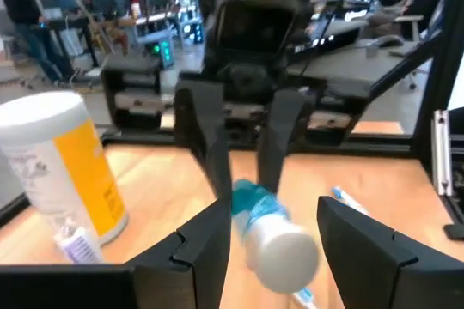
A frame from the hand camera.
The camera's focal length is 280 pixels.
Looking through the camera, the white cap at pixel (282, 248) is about 90 millimeters away.
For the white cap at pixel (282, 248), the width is 28 millimeters.
